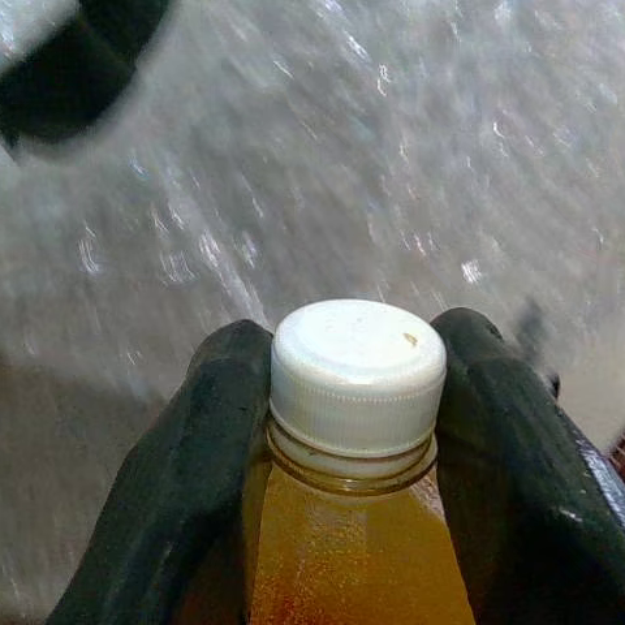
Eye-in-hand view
Input: In the real world, how wide is the white cap?
Output: 0.025 m
Input: What depth would a depth sensor at the camera report for the white cap?
Output: 0.074 m
